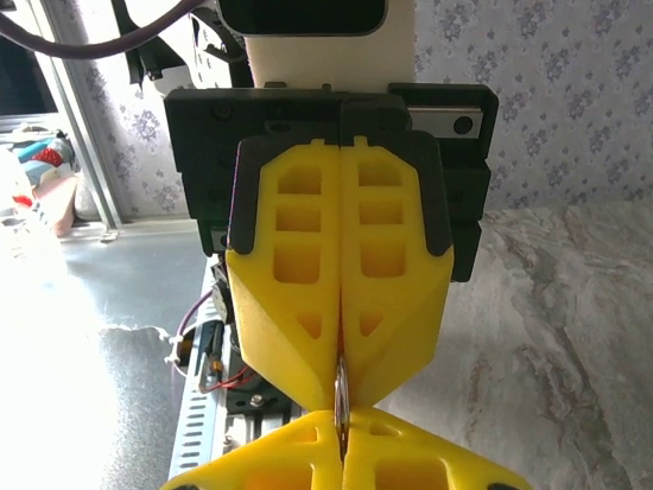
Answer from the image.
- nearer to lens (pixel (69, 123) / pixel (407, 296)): Pixel (407, 296).
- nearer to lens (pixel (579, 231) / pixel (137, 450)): Pixel (137, 450).
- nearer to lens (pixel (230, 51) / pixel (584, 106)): Pixel (230, 51).
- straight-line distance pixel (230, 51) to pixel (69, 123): 0.531 m.
